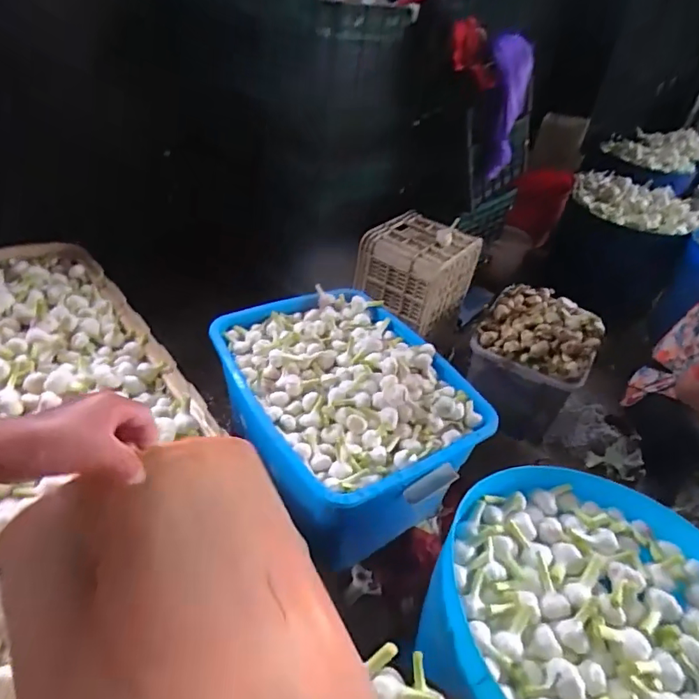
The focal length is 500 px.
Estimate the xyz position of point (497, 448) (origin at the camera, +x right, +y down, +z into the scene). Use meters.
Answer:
(0.509, 0.340, 1.726)

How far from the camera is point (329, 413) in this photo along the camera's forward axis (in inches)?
45.73

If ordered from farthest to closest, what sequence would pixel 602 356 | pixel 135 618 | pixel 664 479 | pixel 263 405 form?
pixel 602 356
pixel 664 479
pixel 263 405
pixel 135 618

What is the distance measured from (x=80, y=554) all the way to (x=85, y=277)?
1.57 m

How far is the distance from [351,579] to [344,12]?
1366 millimetres

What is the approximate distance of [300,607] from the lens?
0.44 meters

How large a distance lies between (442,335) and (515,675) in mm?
1497

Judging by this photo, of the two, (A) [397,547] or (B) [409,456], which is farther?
(A) [397,547]

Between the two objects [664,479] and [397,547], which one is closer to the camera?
[397,547]

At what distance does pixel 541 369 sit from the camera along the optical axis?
1545mm

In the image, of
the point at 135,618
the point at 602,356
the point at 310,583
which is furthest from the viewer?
the point at 602,356

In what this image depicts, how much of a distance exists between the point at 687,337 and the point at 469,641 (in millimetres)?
1087

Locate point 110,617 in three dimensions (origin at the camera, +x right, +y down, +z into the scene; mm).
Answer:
(-184, 206, 385)

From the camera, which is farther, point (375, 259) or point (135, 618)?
point (375, 259)

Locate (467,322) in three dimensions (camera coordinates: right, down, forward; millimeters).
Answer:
(502, -116, 2136)

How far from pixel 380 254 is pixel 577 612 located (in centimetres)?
109.4

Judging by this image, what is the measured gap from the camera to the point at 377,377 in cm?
122.8

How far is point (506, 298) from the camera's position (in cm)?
171.9

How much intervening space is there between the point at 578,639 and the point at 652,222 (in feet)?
5.95

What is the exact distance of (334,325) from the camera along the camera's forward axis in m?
1.42

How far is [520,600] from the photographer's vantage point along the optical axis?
861 mm

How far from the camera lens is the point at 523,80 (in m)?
1.42

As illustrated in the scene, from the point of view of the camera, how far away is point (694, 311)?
1.39 metres
